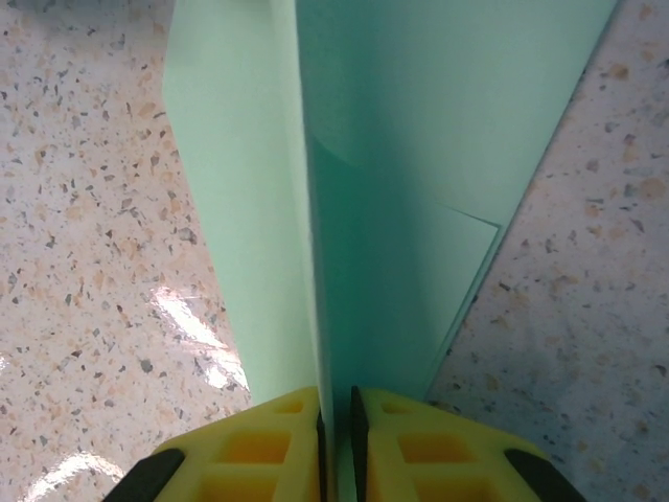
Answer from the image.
farther from camera: the point at (353,438) than the point at (172,304)? (yes/no) -> no
the depth at the point at (548,371)? In centimeters, please. -> Around 8.5 centimeters.
How far away from the viewer does the point at (278,364) sit? In centimeters, please. -> That's 9.9 centimeters.
I need the actual distance from the point at (301,269) to the point at (172,304), not the on-screen one. In centimeters, please. -> About 3.7 centimeters.
How far into the scene is the point at (379,46), counting from the camera? In centimeters, please. -> 9.4 centimeters from the camera.
Has the point at (301,269) got more than 5.6 centimeters of space between it and the camera? (yes/no) -> yes
